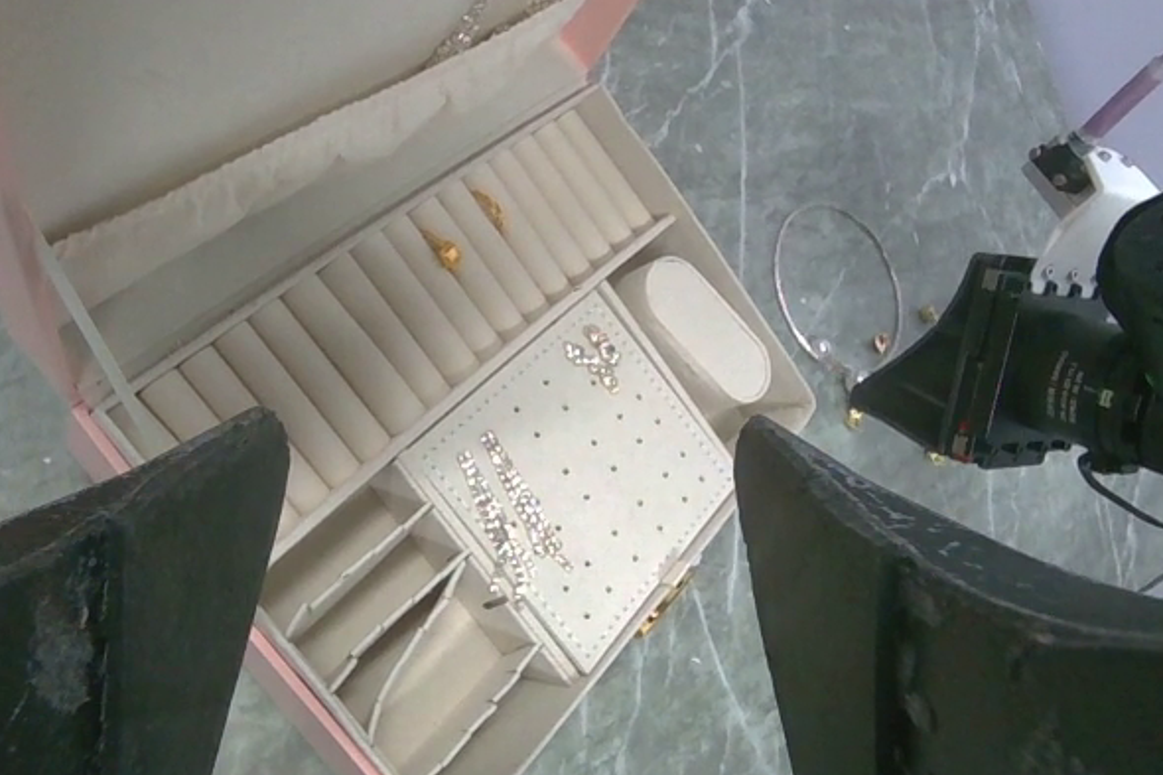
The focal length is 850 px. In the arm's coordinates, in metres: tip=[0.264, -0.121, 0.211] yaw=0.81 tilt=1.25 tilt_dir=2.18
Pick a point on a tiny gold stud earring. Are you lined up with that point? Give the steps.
Tiny gold stud earring: pixel (448, 251)
Spot straight below the gripper: (248, 513)
Gap right in the picture ~ 0.045 m
Gap up in the picture ~ 0.090 m
Picture right, in the arm's axes = (cos(yaw), sin(yaw)) = (cos(0.81), sin(0.81)) = (0.689, 0.724)
Picture up, in the arm's axes = (-sin(yaw), cos(yaw)) = (-0.724, 0.689)
Move = gap right * picture right + gap up * picture up = 0.045 * (0.689, 0.724) + 0.090 * (-0.724, 0.689) = (-0.034, 0.095) m
Target = tip + move = (0.264, -0.121) + (-0.034, 0.095) = (0.230, -0.026) m
Distance to move = sqrt((-0.034)**2 + 0.095**2) = 0.101 m
Lined up (within 0.02 m)? 0.101 >= 0.02, so no
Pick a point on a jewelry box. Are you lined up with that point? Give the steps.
Jewelry box: pixel (320, 206)
Spot straight below the gripper: (248, 513)
Gap right in the picture ~ -0.006 m (measured in the arm's xy plane; from this camera angle, the point appears right of the landing spot)
Gap up in the picture ~ 0.090 m
Picture right, in the arm's axes = (cos(yaw), sin(yaw)) = (cos(0.81), sin(0.81)) = (0.689, 0.724)
Picture up, in the arm's axes = (-sin(yaw), cos(yaw)) = (-0.724, 0.689)
Move = gap right * picture right + gap up * picture up = -0.006 * (0.689, 0.724) + 0.090 * (-0.724, 0.689) = (-0.069, 0.058) m
Target = tip + move = (0.264, -0.121) + (-0.069, 0.058) = (0.195, -0.063) m
Distance to move = sqrt((-0.069)**2 + 0.058**2) = 0.090 m
Lined up (within 0.02 m)? 0.090 >= 0.02, so no
